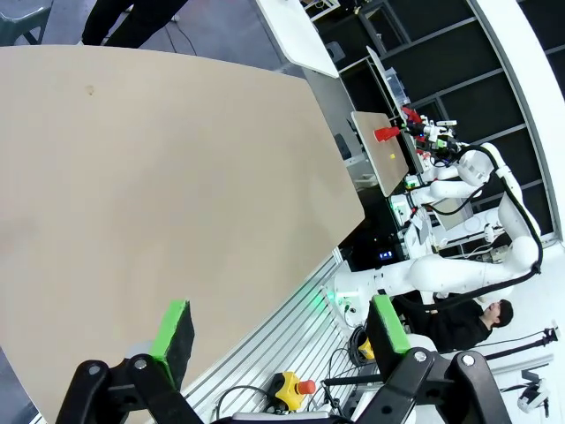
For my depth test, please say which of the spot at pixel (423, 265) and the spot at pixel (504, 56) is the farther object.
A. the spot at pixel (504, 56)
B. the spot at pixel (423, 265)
A
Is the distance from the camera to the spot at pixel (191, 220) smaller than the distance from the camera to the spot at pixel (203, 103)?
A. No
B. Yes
B
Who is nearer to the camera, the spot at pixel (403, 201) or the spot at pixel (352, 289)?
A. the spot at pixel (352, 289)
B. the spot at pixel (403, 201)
A
